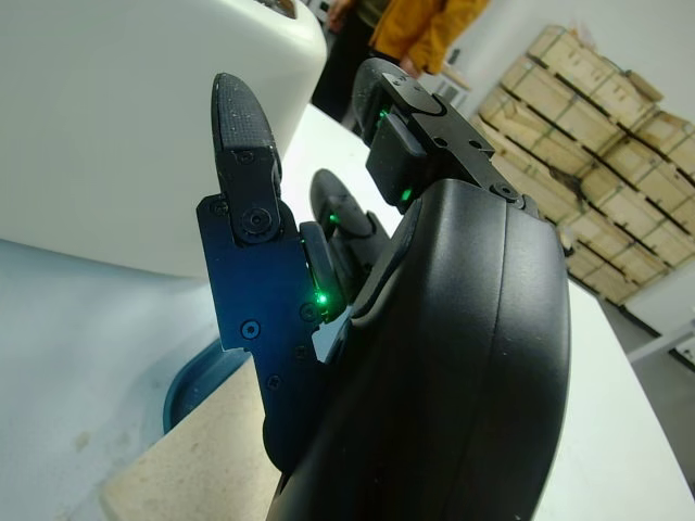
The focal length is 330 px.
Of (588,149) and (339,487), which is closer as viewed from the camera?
(339,487)

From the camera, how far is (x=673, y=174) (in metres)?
2.319

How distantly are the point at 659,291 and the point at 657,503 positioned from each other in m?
3.440

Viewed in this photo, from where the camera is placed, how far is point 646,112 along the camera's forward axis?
2.337 metres

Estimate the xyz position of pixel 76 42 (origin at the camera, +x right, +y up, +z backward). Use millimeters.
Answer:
(-103, 84, -126)

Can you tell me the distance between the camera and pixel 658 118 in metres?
2.296

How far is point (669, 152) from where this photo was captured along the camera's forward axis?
228.5 centimetres

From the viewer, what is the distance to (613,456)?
1.114 feet

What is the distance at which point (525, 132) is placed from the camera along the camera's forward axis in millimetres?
2776

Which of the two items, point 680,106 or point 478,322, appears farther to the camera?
point 680,106

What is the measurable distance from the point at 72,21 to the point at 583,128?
3328 mm

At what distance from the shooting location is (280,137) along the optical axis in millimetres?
184

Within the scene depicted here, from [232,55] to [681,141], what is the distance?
10.919 ft

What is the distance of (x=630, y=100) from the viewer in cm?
235.6

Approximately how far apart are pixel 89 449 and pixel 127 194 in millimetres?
129

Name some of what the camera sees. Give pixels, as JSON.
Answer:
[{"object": "bread", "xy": [186, 478]}]

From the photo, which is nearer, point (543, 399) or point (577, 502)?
point (543, 399)

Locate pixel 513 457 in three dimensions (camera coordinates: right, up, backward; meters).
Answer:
(0.027, -0.031, -0.050)
